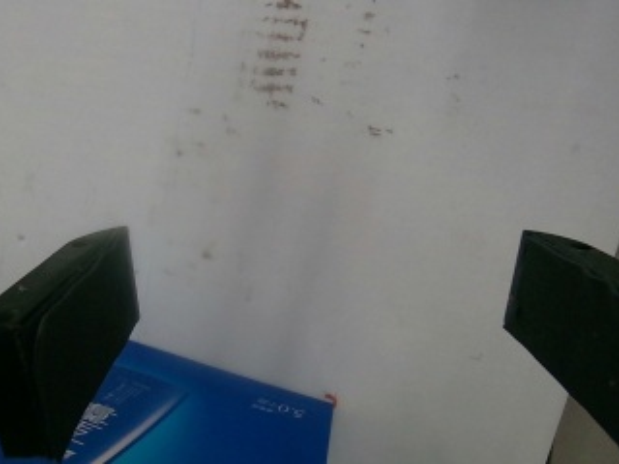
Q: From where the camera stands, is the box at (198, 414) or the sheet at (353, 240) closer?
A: The box
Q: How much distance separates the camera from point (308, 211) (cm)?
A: Approximately 29.0 centimeters
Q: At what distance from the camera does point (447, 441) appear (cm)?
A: Approximately 29.3 centimeters
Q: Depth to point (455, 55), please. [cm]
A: Approximately 27.3 centimeters
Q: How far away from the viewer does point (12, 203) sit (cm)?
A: Approximately 31.4 centimeters
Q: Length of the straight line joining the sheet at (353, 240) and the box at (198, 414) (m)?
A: Approximately 0.146 meters
